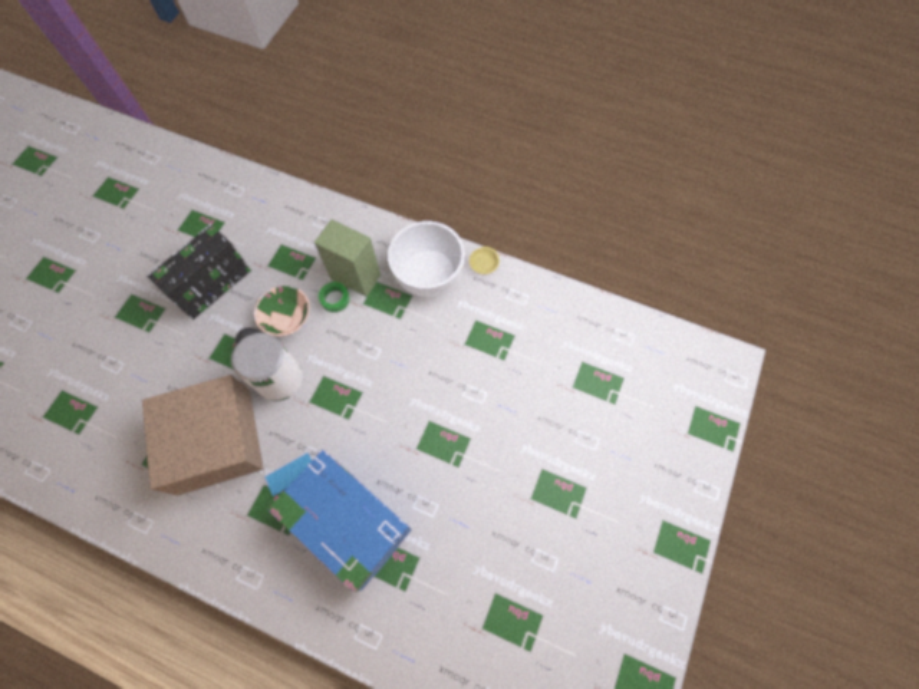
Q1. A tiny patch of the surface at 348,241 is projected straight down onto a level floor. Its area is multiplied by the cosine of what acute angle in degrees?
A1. 0°.

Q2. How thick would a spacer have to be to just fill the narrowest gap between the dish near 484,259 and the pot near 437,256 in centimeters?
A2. 1.9 centimetres.

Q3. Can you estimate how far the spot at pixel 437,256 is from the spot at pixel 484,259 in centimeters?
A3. 8.3 centimetres.

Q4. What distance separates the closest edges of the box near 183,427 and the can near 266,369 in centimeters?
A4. 1.3 centimetres.

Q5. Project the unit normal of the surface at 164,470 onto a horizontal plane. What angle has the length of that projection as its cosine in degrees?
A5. 90°.

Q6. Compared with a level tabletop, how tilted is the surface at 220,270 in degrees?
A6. 90°.

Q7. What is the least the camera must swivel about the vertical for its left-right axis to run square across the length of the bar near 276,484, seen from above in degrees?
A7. 60°.

